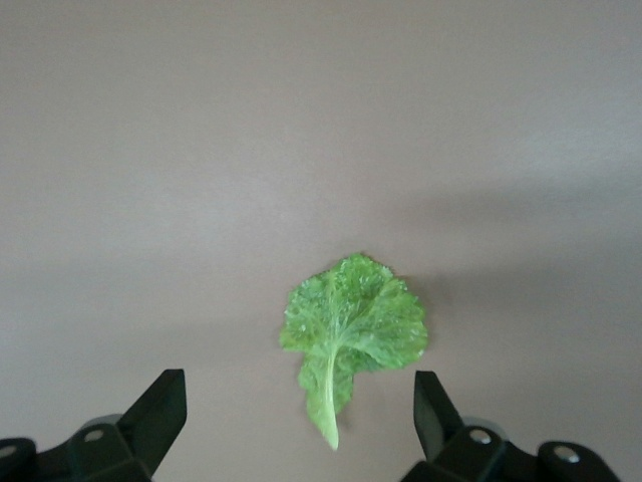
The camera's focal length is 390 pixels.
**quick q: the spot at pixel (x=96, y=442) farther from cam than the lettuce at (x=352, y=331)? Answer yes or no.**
no

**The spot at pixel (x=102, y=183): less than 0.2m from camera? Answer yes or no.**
no

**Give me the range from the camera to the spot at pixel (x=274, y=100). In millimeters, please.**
347

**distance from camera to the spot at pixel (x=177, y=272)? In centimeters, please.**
37.5

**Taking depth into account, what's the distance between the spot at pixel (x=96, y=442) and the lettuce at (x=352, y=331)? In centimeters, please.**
25.8

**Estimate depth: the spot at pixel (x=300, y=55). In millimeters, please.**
340

